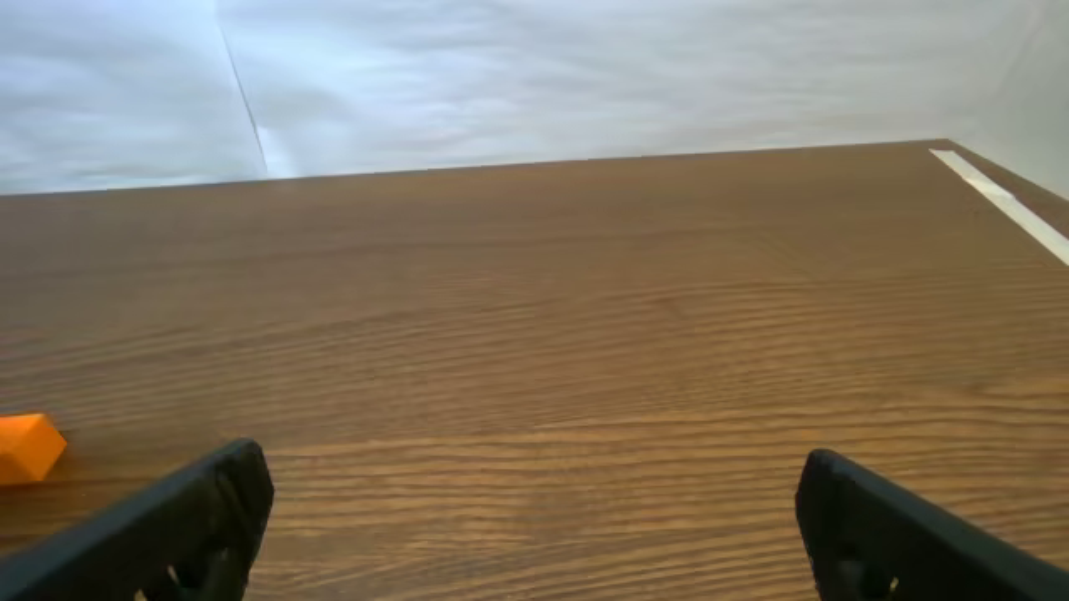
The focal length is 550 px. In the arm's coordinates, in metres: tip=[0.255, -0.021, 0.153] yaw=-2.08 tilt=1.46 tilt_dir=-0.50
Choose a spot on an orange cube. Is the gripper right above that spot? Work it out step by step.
Orange cube: at (30, 449)
Spot straight below the gripper: below the picture
Offset right in the picture ≈ -0.278 m
Offset up in the picture ≈ 0.125 m
Picture right, in the arm's axes = (cos(yaw), sin(yaw)) = (cos(-2.08), sin(-2.08)) = (-0.487, -0.873)
Picture up, in the arm's axes = (-sin(yaw), cos(yaw)) = (0.873, -0.487)
Move = offset right × picture right + offset up × picture up = -0.278 × (-0.487, -0.873) + 0.125 × (0.873, -0.487) = (0.245, 0.182) m
Goal = tip + move = (0.255, -0.021) + (0.245, 0.182) = (0.500, 0.161) m
Distance to move = √(0.245² + 0.182²) = 0.305 m
Lined up (within 0.02 m)? 0.305 ≥ 0.02, so no
